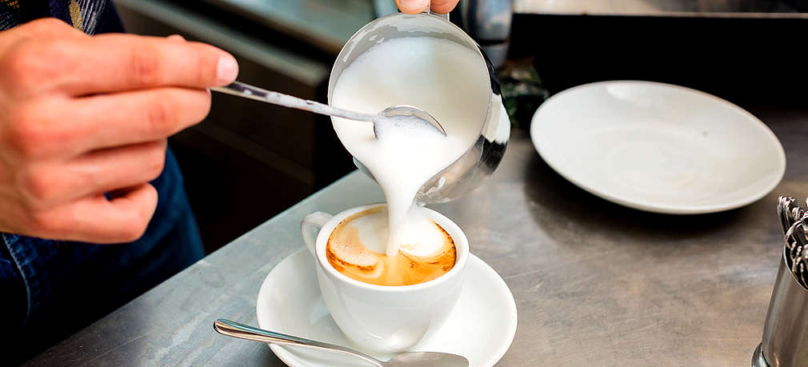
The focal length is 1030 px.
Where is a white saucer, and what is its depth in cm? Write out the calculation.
Position in the image: (658, 146)
Endpoints: (533, 125), (785, 168)
Apparent span = √((785 − 533)² + (168 − 125)²) = 256 px
Actual span ≈ 17.8 cm
Depth = focal length × actual span ÷ apparent span = 1030 × 17.8 ÷ 256 = 71.6 cm
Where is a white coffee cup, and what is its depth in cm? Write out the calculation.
Position in the image: (385, 302)
Endpoints: (304, 241), (448, 313)
Apparent span = √((448 − 304)² + (313 − 241)²) = 161 px
Actual span ≈ 7.7 cm
Depth = focal length × actual span ÷ apparent span = 1030 × 7.7 ÷ 161 = 49.3 cm
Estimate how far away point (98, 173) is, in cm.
40.5
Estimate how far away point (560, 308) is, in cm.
56.6
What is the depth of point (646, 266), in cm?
60.7
